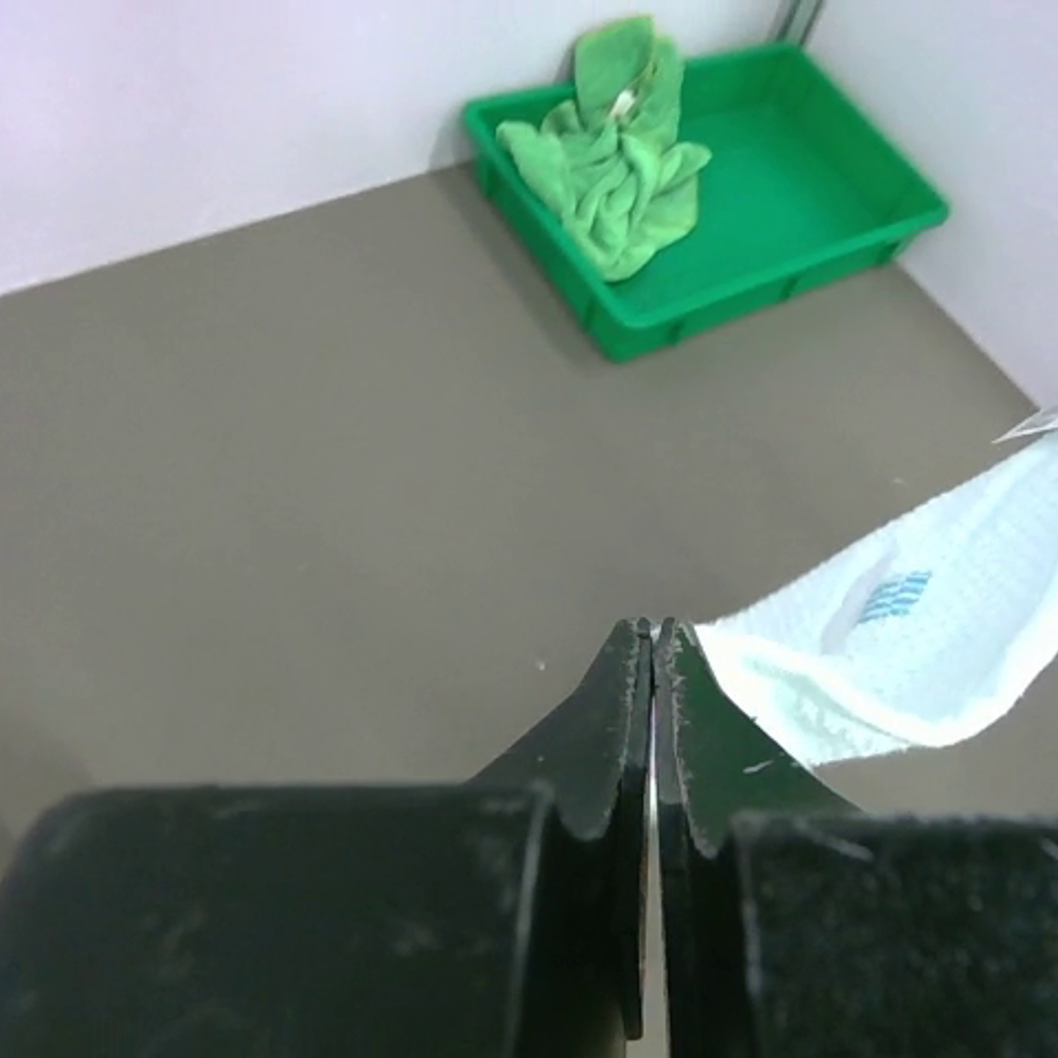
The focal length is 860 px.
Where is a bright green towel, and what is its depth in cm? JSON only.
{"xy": [605, 164], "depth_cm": 70.5}
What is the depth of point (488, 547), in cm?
56.7
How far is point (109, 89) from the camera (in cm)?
50.1
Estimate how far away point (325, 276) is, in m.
0.633
